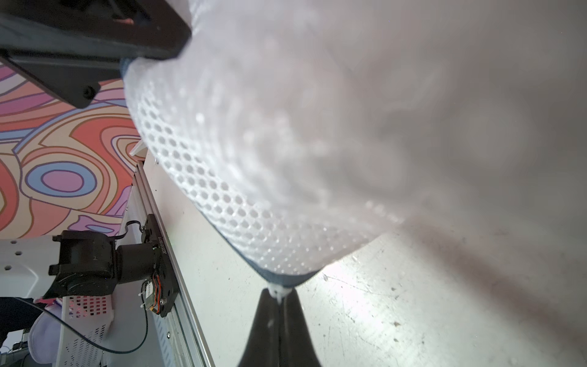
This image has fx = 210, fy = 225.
The additional distance from the camera to the point at (189, 314), beyond the point at (112, 46), is twenty-four centimetres.
Measured from the camera, the closer of the point at (131, 339) and the point at (130, 43) is the point at (130, 43).
Seen from the camera, the point at (256, 333) lies at a depth of seven centimetres.
Along the camera's viewing axis, the point at (371, 252) is fifteen centimetres out.
